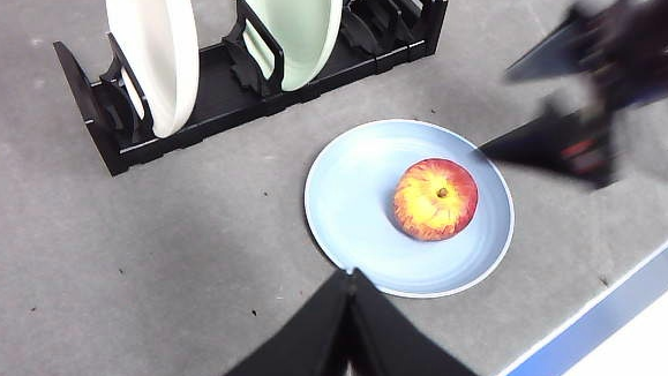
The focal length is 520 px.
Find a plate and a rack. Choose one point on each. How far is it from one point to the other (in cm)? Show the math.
Plate: pixel (351, 207), depth: about 50.6 cm
Rack: pixel (225, 104), depth: about 56.4 cm
Offset across the image: about 17.2 cm
Depth offset = 56.4 - 50.6 = 5.8 cm
Total distance = sqrt(offset across the image^2 + depth offset^2) = sqrt(17.2^2 + 5.8^2) = 18.2 cm
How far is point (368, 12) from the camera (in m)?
0.64
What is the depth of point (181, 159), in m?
0.53
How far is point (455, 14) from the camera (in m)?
0.68
